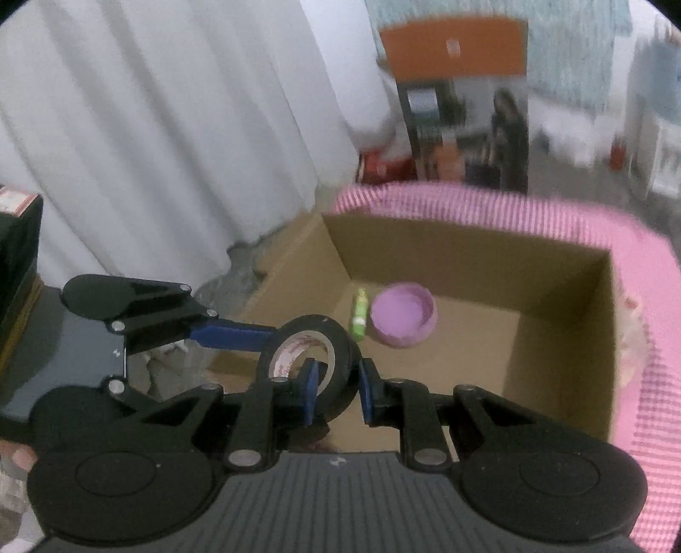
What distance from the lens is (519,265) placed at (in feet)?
0.827

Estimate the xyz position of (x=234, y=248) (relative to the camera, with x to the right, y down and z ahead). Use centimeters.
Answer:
(-48.5, -19.1, 136.6)

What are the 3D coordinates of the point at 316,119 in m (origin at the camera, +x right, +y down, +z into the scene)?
(-0.113, -0.746, 1.243)

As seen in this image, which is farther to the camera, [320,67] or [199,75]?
[320,67]

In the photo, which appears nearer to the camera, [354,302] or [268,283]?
[268,283]

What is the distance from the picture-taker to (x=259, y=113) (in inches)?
42.49

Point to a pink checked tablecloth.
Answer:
(656,340)

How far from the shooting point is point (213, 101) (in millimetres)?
947

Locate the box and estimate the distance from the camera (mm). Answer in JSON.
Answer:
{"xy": [553, 264], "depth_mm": 230}

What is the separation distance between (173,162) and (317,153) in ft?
2.219

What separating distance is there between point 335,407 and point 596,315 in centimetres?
22.9

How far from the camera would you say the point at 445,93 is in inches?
31.87

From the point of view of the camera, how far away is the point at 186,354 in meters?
1.040

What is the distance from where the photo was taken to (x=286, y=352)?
0.540 feet

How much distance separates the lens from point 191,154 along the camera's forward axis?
0.986 metres

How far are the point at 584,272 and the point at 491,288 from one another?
0.098m

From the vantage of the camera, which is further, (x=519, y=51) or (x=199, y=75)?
(x=199, y=75)

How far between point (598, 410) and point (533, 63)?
4.966 feet

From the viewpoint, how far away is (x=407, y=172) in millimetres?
1209
